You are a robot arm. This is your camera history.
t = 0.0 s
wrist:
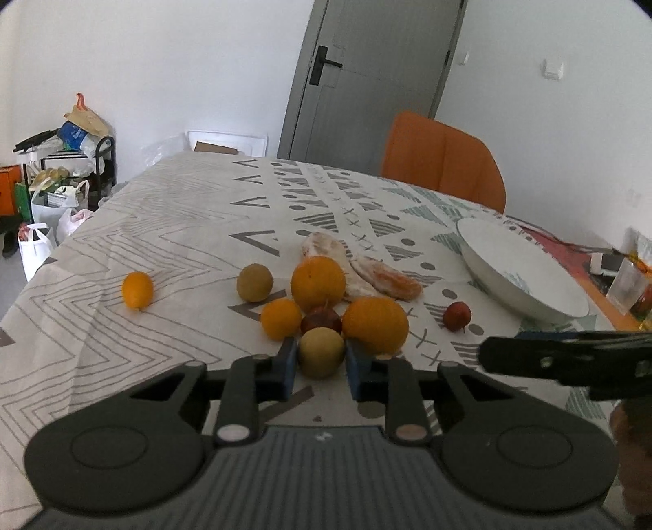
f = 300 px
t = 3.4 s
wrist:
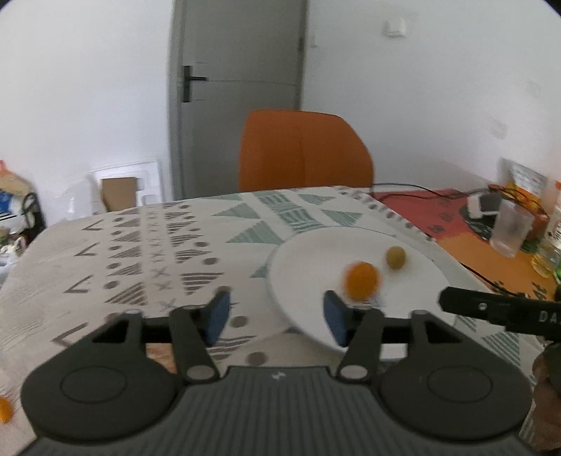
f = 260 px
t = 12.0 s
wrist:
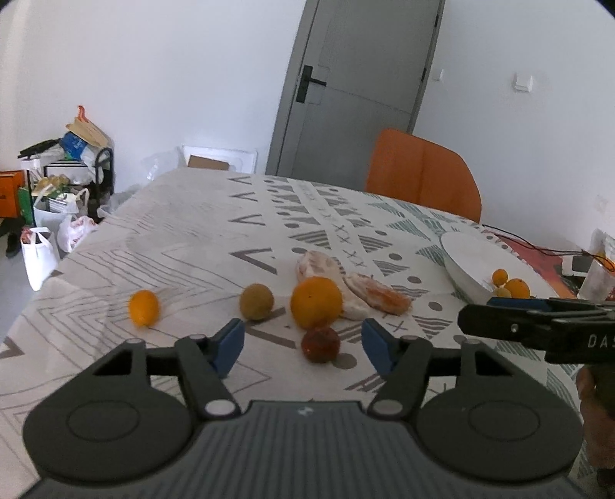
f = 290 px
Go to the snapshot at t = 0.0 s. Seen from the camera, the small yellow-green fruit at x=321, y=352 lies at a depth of 14.3 centimetres.
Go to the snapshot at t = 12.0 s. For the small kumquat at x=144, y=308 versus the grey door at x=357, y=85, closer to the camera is the small kumquat.
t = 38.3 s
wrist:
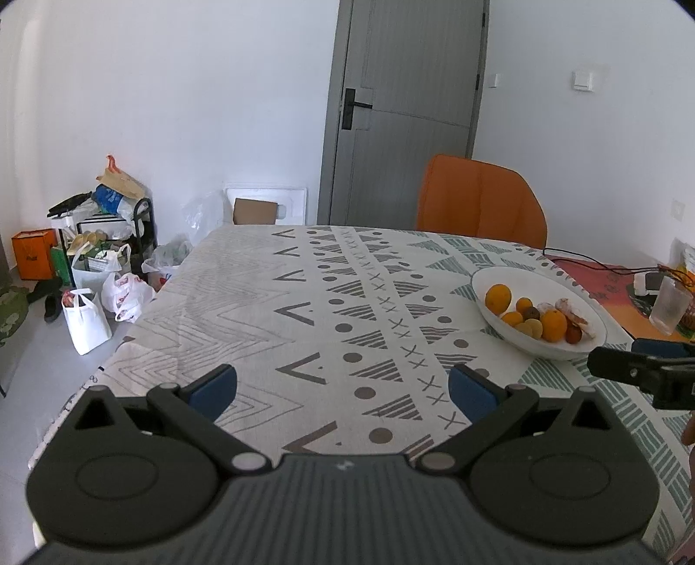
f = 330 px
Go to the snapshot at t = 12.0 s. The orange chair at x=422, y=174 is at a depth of 87.4 centimetres.
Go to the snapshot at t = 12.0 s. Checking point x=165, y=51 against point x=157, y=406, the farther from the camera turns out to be point x=165, y=51.
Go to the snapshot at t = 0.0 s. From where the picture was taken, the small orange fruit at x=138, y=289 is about 16.5 centimetres away.
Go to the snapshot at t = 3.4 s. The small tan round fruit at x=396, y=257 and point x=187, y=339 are 28.6 centimetres apart.
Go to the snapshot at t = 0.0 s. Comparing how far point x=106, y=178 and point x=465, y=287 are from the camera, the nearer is point x=465, y=287.
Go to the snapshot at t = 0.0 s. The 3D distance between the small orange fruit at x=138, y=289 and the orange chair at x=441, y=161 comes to 91.8 centimetres.
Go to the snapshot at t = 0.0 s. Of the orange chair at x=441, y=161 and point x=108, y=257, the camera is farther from the orange chair at x=441, y=161.
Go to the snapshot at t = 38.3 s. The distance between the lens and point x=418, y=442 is 22.7 centimetres.
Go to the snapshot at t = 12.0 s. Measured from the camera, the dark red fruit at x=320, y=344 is 17.7 centimetres away.
